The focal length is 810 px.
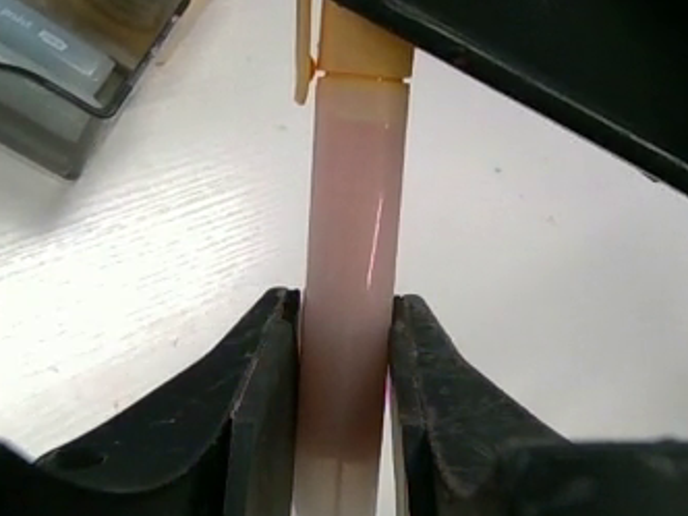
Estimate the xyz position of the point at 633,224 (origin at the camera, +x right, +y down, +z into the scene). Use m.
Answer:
(0.190, -0.022, 0.524)

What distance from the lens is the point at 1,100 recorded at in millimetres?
352

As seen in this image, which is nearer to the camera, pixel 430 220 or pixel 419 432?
pixel 419 432

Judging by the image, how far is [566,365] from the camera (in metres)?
0.450

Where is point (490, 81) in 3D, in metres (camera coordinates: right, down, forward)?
(0.020, -0.024, 0.109)

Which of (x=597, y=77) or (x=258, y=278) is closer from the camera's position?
(x=597, y=77)

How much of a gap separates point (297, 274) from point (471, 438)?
1.039ft

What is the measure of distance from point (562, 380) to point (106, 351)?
0.244m

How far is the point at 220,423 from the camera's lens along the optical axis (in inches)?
3.41

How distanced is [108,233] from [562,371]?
25.2 cm

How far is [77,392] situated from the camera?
1.077 ft

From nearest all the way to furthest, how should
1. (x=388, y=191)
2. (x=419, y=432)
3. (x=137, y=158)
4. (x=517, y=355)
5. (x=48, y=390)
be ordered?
(x=419, y=432), (x=388, y=191), (x=48, y=390), (x=137, y=158), (x=517, y=355)

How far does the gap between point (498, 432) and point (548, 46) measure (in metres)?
0.053

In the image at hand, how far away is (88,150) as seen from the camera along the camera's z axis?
349 millimetres

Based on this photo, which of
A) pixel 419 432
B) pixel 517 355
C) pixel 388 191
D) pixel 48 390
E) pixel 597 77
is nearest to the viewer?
pixel 419 432

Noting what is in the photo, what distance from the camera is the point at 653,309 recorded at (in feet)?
1.644

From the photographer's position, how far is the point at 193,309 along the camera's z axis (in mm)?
364

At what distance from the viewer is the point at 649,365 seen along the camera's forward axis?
1.575ft

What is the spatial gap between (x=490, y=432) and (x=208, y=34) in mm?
380

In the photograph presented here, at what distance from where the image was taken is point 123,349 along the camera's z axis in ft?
1.126

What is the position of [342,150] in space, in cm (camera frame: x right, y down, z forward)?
(0.0, -1.8, 13.5)

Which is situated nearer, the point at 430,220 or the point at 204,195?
the point at 204,195

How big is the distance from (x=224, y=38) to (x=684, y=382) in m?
0.338
